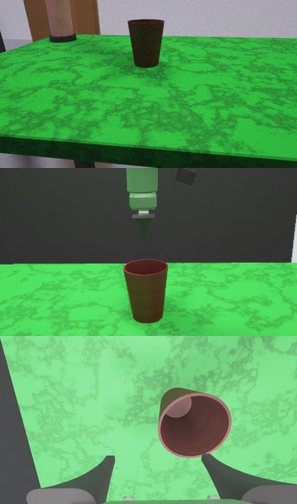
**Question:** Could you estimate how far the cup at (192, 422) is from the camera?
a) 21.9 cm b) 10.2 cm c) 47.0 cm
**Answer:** a)

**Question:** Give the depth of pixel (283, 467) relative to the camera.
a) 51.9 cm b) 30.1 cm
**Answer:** b)

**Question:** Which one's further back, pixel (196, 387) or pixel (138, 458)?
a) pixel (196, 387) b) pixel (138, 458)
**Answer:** b)

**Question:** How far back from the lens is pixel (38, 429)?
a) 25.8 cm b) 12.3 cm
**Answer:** a)

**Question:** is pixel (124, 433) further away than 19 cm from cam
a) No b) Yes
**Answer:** b)

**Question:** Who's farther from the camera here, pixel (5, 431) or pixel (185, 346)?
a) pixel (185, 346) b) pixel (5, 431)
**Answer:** b)

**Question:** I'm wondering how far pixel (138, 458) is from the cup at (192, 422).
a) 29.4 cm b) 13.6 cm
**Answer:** b)

